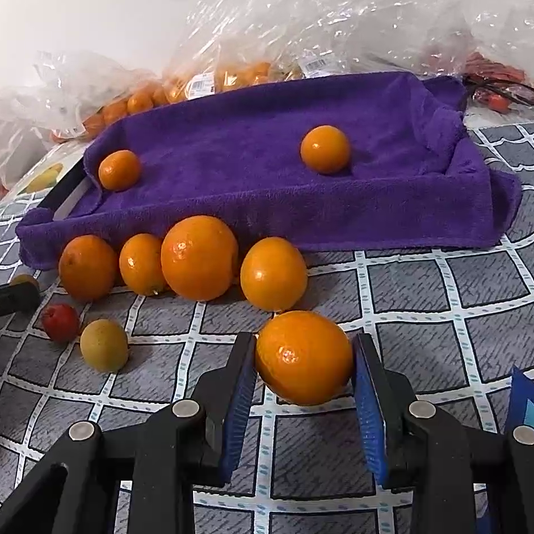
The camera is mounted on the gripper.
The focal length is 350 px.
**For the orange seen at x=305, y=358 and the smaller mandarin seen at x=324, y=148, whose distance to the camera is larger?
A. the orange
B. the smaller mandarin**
B.

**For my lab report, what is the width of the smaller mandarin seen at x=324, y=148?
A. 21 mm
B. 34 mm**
B.

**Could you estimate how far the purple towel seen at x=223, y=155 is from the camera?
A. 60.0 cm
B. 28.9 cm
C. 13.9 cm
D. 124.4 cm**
B.

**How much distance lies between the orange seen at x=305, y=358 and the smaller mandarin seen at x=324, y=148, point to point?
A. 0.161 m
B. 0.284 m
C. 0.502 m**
A.

